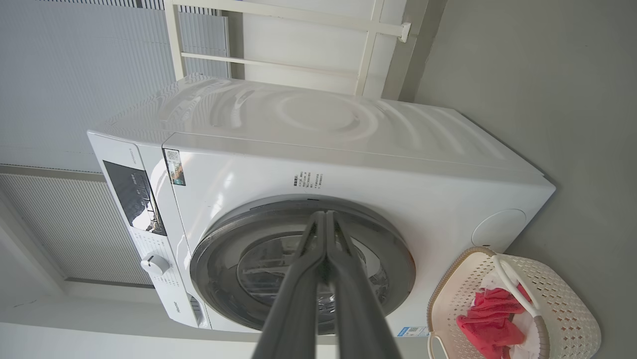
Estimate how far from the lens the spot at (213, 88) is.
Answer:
25.6 inches.
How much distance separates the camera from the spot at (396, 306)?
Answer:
21.7 inches.
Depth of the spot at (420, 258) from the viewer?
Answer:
20.2 inches.
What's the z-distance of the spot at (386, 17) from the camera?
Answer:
42.5 inches.
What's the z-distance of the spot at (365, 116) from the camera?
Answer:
24.1 inches.
